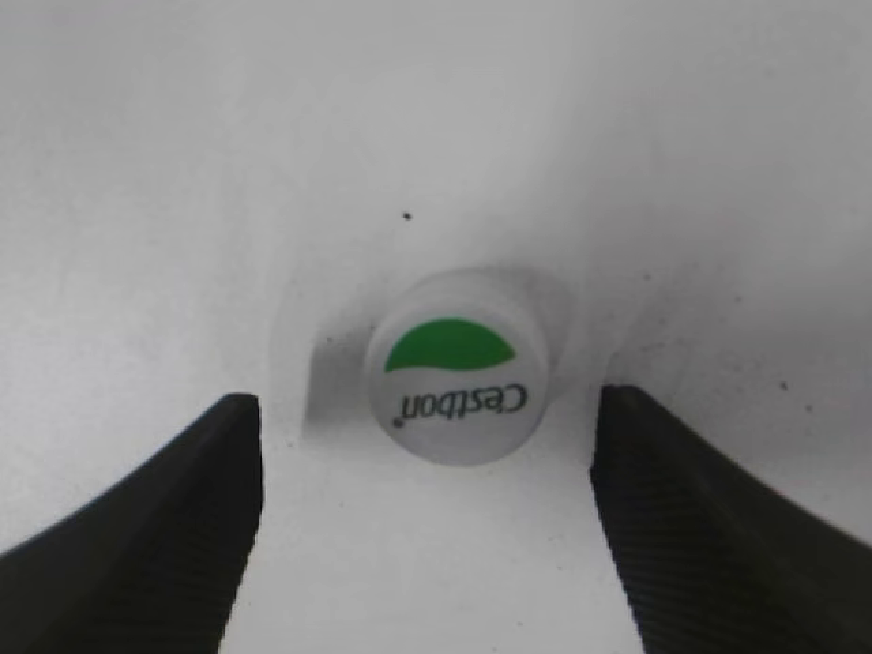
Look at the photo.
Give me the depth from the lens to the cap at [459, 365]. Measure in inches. The depth is 4.3 in.
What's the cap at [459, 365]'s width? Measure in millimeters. I'd put it at 31 mm.
